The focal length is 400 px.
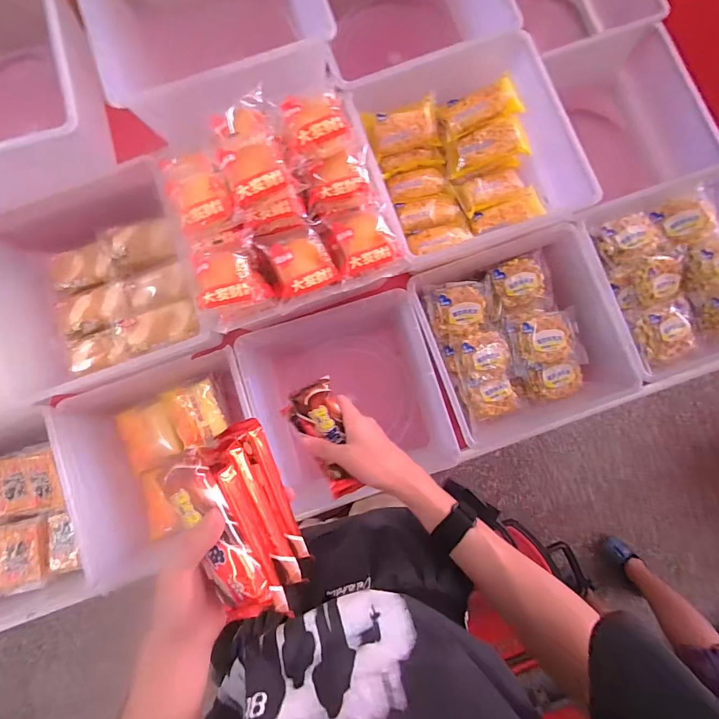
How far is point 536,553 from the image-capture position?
3.633 ft

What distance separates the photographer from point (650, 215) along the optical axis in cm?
68.7

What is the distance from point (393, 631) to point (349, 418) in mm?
219

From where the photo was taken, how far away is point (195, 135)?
531 millimetres

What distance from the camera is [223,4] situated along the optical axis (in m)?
0.659

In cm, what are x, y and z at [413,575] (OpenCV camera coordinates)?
(5.8, 23.2, 43.1)

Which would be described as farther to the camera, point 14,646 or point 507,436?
point 14,646

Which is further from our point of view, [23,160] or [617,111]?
[617,111]

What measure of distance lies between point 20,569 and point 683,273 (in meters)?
1.225

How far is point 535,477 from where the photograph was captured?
149.1 cm

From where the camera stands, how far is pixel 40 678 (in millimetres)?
1393

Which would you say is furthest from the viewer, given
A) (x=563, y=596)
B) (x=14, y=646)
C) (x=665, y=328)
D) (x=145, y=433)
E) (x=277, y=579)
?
(x=14, y=646)

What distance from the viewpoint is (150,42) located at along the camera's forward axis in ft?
2.155

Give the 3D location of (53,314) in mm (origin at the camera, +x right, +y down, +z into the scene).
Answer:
(-512, -76, 669)

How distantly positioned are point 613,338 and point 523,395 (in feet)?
0.559

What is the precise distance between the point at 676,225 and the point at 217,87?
2.433ft

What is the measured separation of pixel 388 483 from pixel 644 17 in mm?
922

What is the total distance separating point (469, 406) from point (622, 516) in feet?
4.120

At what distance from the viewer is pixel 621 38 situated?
691 millimetres

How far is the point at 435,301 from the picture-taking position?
700mm

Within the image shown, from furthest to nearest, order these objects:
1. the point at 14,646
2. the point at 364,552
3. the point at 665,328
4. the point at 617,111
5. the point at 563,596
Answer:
the point at 14,646, the point at 617,111, the point at 665,328, the point at 364,552, the point at 563,596

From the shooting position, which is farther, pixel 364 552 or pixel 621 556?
pixel 621 556

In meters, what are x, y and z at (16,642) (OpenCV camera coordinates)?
(-1.182, 0.973, 1.380)
